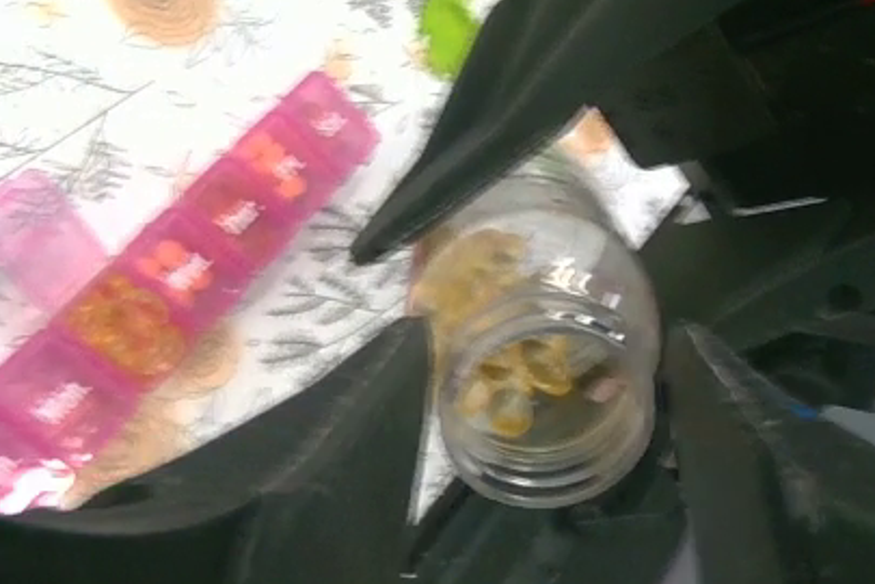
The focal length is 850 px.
Could you tell me how far to the left or right the pink pill-box strip at x=5, y=453 is from the fingers, in millimeters? -> Left: 160 millimeters
For this image, determine the depth of the pink pill-box strip at x=5, y=453. Answer in millimeters. -> About 245 millimeters
